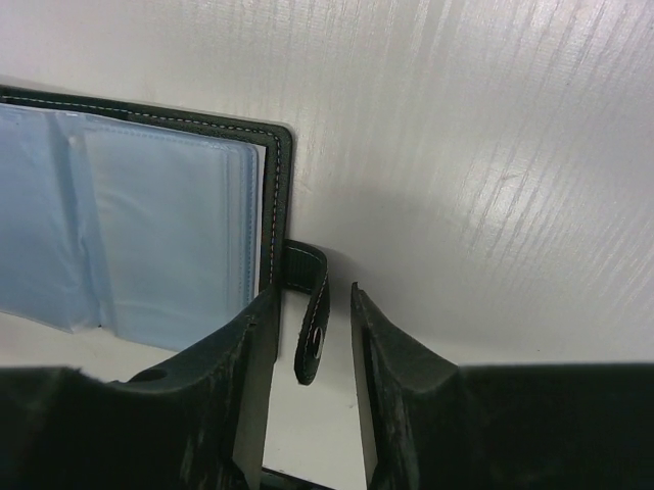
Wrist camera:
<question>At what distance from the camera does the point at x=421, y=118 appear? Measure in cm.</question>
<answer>The point at x=421, y=118 sits about 12.2 cm away.</answer>
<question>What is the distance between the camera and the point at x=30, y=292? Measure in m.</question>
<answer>Estimated at 0.176 m.</answer>
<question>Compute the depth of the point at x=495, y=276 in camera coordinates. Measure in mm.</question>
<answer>The camera is 141 mm from the point at x=495, y=276.</answer>
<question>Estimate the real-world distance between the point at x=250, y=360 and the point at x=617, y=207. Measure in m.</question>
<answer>Roughly 0.118 m in a straight line.</answer>
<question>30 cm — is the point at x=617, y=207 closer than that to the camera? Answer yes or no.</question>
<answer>yes</answer>
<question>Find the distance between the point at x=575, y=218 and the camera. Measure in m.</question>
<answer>Maybe 0.127 m.</answer>
